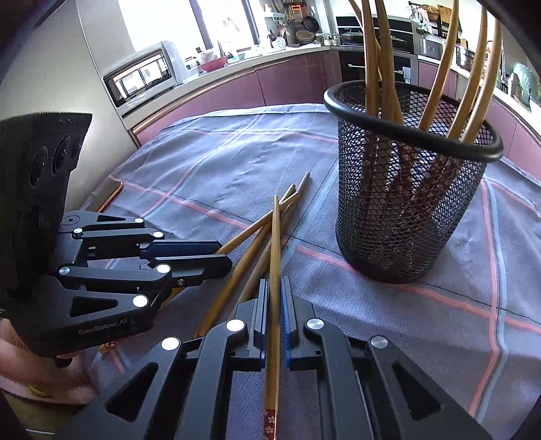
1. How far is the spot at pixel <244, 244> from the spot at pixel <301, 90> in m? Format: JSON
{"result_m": 1.548}
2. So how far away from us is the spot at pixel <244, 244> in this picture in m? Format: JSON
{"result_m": 0.152}
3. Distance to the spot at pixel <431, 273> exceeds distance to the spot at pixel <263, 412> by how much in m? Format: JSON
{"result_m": 0.024}
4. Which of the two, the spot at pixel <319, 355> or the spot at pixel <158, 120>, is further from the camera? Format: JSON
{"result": "spot at pixel <158, 120>"}
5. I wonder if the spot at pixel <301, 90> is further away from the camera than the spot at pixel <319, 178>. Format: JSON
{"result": true}
